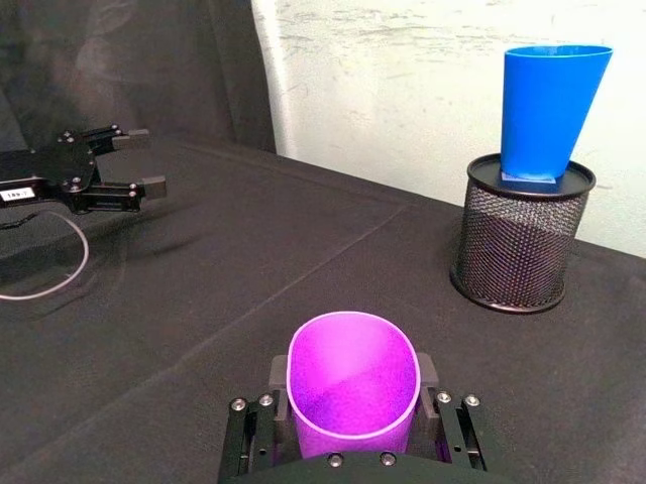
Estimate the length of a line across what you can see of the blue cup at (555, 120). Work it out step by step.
Real size ≈ 9.2 cm
Endpoints: (553, 178), (559, 46)
Size in the image = √((559 − 553)² + (178 − 46)²) = 132 px
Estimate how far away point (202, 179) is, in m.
0.579
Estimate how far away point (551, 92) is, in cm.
24.2
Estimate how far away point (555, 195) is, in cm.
24.8
